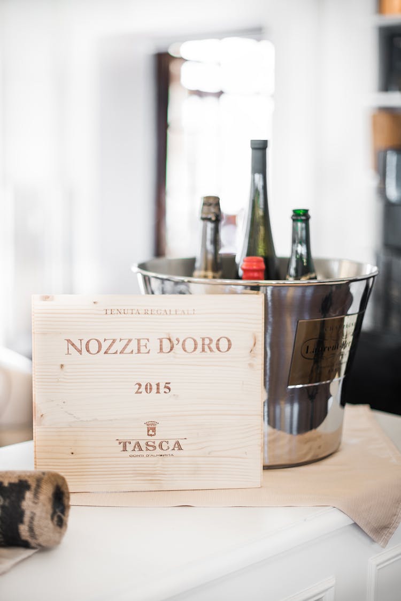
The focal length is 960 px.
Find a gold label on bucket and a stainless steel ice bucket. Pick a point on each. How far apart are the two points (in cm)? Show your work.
Gold label on bucket: pixel (321, 349), depth ≈ 144.7 cm
Stainless steel ice bucket: pixel (291, 345), depth ≈ 142.4 cm
Difference across the image ≈ 4.8 cm
Depth difference = 144.7 - 142.4 = 2.3 cm
Total distance = sqrt(difference across the image^2 + depth difference^2) = sqrt(4.8^2 + 2.3^2) = 5.3 cm
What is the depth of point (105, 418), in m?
1.40
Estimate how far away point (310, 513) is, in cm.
136.9
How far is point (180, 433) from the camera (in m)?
1.41
